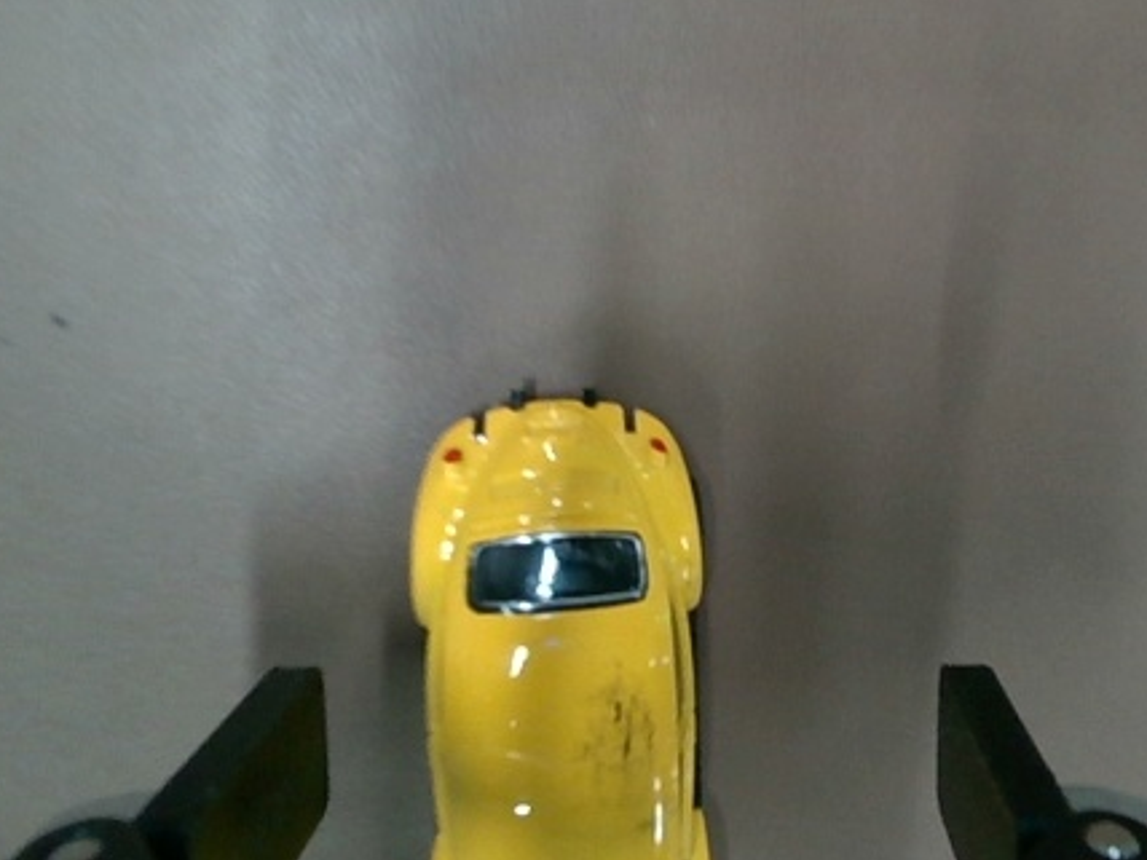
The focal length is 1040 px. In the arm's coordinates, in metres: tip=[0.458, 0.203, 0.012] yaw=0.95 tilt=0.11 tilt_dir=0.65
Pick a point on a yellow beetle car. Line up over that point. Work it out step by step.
Yellow beetle car: at (558, 671)
Spot straight below the gripper: (634, 685)
Error right in the image ≈ -0.011 m
Error up in the image ≈ 0.014 m
Image right, in the arm's axes = (cos(yaw), sin(yaw)) = (cos(0.95), sin(0.95)) = (0.582, 0.813)
Image up, in the arm's axes = (-sin(yaw), cos(yaw)) = (-0.813, 0.582)
Move = error right × image right + error up × image up = -0.011 × (0.582, 0.813) + 0.014 × (-0.813, 0.582) = (-0.018, -0.001) m
Goal = tip + move = (0.458, 0.203) + (-0.018, -0.001) = (0.440, 0.202) m
Length of the move = √((-0.018)² + (-0.001)²) = 0.018 m
Lined up to begin with (within 0.02 m)? 0.018 < 0.02, so yes
